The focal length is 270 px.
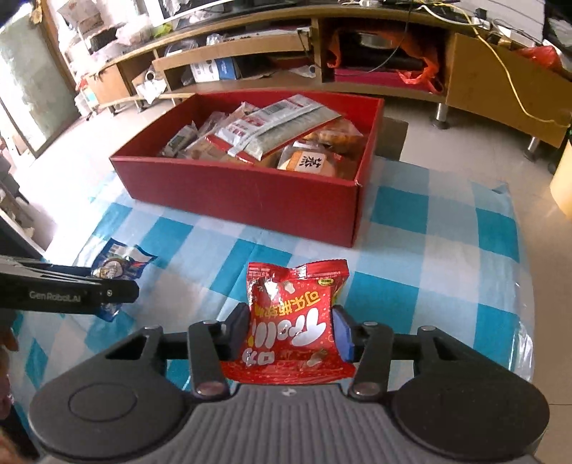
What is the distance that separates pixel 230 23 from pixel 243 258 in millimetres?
840

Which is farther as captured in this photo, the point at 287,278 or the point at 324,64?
the point at 324,64

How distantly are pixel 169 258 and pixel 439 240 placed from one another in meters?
0.261

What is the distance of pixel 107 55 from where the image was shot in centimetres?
90.0

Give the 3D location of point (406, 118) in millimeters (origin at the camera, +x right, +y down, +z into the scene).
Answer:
(412, -454, 785)

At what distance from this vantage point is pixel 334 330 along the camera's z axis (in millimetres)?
124

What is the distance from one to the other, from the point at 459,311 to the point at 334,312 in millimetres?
127

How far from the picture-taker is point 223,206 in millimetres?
246

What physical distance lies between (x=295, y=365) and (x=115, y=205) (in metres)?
0.334

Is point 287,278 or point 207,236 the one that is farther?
point 207,236

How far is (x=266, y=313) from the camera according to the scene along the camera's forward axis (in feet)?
0.464

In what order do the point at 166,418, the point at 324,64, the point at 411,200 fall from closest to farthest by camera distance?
the point at 166,418, the point at 411,200, the point at 324,64

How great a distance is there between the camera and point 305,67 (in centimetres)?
84.3

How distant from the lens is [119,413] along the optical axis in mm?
40

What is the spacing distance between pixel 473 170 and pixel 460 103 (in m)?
0.205

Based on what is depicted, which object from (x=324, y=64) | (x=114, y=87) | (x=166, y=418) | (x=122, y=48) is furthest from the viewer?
(x=114, y=87)

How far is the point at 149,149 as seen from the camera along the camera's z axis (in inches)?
11.93

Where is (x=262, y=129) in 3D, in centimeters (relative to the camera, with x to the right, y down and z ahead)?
(-2.3, -10.5, 21.7)

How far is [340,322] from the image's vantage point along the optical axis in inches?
4.43

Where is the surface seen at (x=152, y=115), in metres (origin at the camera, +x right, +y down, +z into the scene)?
(-0.723, -0.707, 1.160)

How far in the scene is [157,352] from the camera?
2.79 inches

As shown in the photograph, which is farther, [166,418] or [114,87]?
[114,87]

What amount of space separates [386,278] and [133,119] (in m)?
1.603
